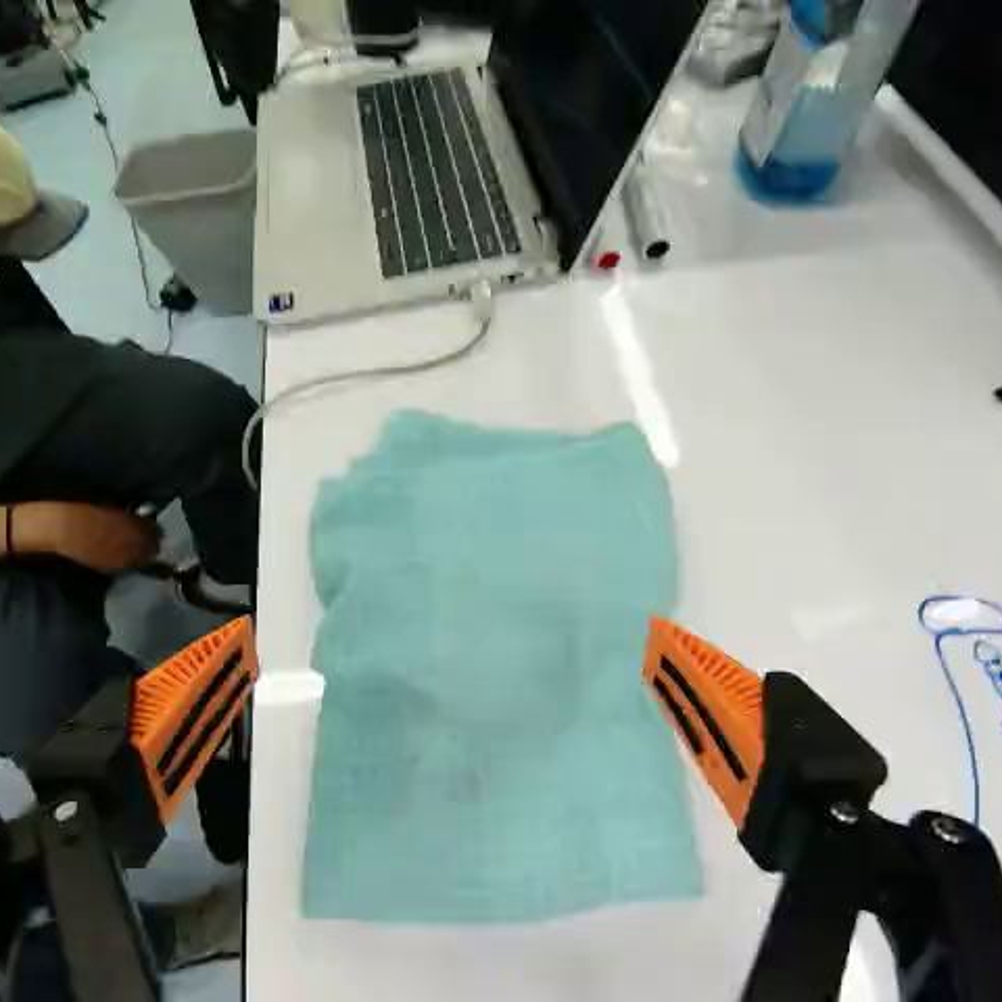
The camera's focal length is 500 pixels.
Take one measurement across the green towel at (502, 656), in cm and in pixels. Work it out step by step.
Physical size: about 23.2 cm
Edge pixels: (502, 431), (502, 921)
Size in the image = 921 - 431 = 490 px
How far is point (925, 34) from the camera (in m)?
0.320
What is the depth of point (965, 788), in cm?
20.7
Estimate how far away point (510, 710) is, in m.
0.222
